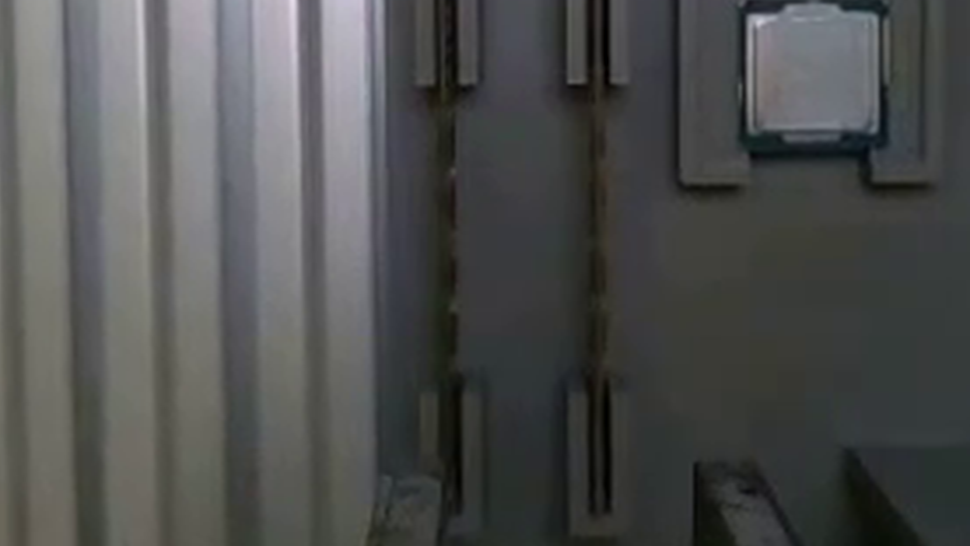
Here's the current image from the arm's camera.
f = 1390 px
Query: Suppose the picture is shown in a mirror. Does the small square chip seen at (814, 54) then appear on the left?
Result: Yes
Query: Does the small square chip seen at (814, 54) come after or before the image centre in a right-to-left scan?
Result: Before
